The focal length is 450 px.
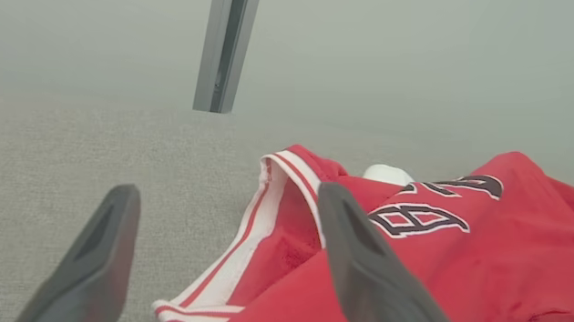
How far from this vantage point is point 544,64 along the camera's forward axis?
0.87m

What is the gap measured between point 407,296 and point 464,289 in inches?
7.61

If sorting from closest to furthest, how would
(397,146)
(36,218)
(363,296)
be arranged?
(363,296)
(36,218)
(397,146)

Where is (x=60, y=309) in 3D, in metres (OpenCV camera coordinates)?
(-0.036, 0.024, 0.067)

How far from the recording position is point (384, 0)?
74.8cm

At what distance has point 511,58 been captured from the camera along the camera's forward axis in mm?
852

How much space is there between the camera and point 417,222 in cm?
26.8

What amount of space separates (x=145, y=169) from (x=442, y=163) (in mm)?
324

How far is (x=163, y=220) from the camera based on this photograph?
0.28m

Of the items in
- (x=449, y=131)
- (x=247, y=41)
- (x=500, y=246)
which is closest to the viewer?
(x=500, y=246)

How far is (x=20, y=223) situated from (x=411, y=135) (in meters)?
0.76

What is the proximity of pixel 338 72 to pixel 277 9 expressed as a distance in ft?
0.51

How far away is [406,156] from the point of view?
0.50 metres

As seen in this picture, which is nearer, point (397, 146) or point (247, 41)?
point (397, 146)

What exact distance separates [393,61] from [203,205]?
59.3cm

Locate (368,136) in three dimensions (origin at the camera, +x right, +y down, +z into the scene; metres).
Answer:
(0.092, -0.028, 0.527)

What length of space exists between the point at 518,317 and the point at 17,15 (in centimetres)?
69.9

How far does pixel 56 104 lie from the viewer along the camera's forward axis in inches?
15.50

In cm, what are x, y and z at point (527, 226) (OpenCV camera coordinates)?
(17.5, 4.8, 34.6)

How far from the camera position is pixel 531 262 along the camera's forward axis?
293mm

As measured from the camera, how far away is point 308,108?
0.82 metres

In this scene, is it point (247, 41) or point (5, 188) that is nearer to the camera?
point (5, 188)

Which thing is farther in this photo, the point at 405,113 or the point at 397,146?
the point at 405,113
